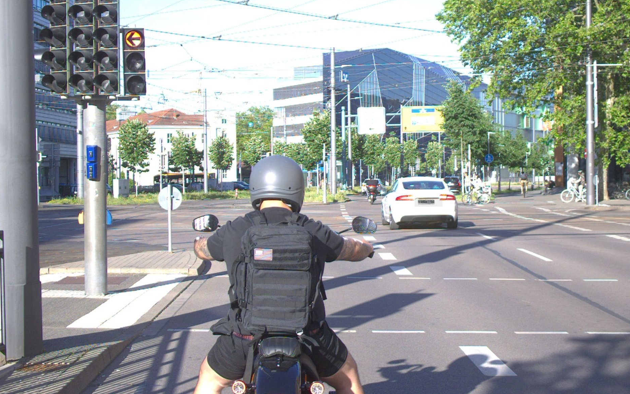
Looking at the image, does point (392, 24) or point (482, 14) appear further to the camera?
point (482, 14)

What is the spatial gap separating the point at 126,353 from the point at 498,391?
10.4ft

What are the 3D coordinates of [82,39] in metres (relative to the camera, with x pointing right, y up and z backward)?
(-2.78, 1.87, -13.88)

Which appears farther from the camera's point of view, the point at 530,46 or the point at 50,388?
the point at 530,46

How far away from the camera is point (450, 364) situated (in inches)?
372

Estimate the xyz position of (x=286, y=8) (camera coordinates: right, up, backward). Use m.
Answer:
(-0.80, 5.19, -32.13)

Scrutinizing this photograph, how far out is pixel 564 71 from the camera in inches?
2531

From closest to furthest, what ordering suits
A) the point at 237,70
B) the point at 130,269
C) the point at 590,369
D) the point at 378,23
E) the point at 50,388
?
the point at 50,388 → the point at 590,369 → the point at 130,269 → the point at 378,23 → the point at 237,70

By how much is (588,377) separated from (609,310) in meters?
4.49

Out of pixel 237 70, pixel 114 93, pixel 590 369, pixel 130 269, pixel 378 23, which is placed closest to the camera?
pixel 590 369

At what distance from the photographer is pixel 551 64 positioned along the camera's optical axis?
65.2m

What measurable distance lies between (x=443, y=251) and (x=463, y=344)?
1198 cm

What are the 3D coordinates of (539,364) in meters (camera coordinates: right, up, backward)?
(1.84, -1.36, -9.50)

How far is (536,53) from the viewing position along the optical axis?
221 ft

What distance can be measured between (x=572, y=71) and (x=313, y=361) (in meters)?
61.4

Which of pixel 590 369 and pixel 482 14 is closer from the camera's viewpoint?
pixel 590 369

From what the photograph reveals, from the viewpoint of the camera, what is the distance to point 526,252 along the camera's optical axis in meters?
22.6

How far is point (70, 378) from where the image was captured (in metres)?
8.01

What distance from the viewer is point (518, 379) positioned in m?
8.84

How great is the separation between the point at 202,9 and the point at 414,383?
67.5 ft

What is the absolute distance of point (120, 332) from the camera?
1104cm

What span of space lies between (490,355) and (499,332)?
156 cm

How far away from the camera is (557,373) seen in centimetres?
911
